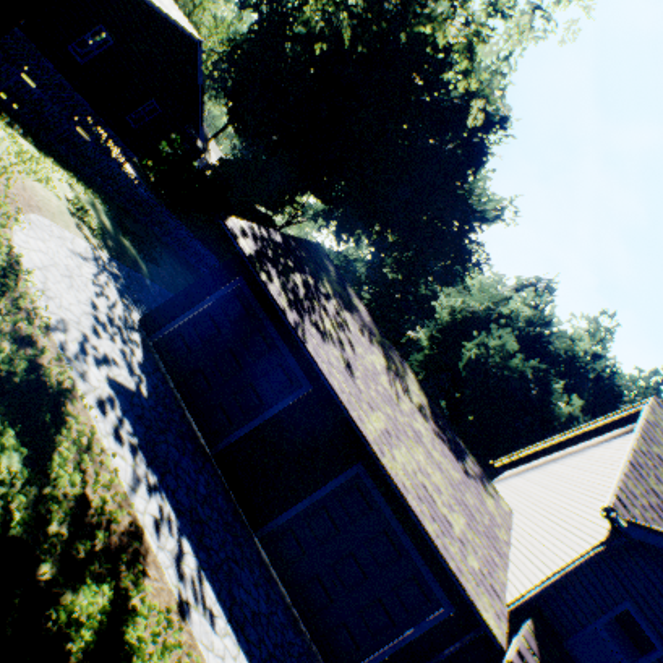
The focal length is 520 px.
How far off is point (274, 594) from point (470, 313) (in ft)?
138

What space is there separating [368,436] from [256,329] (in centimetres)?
397

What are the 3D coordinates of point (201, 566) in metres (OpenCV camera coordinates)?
(-2.27, 3.95, 9.25)

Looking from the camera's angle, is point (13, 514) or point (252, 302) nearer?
point (13, 514)

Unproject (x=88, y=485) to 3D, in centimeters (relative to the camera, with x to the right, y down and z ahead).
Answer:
(-344, 213, 728)

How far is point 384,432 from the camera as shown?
41.5ft

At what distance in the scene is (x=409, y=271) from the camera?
150 feet

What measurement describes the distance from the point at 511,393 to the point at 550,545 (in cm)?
3279

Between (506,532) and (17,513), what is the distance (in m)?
13.2

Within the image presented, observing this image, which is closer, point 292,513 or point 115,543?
point 115,543

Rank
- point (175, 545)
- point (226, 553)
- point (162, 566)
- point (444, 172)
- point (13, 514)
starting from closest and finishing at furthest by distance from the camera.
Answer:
1. point (13, 514)
2. point (162, 566)
3. point (175, 545)
4. point (226, 553)
5. point (444, 172)

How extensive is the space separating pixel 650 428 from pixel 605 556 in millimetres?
5183

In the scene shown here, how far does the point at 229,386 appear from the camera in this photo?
13310mm

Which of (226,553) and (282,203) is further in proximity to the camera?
(282,203)

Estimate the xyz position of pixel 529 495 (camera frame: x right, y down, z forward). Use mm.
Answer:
(6067, 4973, 17895)

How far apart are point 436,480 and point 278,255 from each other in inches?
275

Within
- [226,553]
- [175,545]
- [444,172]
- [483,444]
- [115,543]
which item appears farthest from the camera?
[483,444]

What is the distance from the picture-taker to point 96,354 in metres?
9.92

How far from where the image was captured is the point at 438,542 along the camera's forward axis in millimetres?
11345

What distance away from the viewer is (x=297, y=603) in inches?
493

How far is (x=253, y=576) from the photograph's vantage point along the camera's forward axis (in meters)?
11.2

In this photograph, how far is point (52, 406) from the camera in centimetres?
732

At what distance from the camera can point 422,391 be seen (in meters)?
17.6
